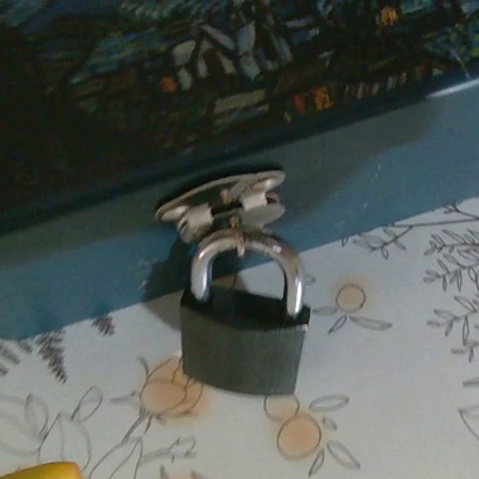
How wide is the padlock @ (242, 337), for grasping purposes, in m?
It measures about 0.031 m.

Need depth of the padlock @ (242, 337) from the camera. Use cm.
I'd estimate 11.7 cm.

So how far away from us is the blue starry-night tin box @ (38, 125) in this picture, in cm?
The blue starry-night tin box @ (38, 125) sits about 7.7 cm away.

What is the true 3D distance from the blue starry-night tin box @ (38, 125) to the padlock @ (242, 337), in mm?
I get 62 mm.

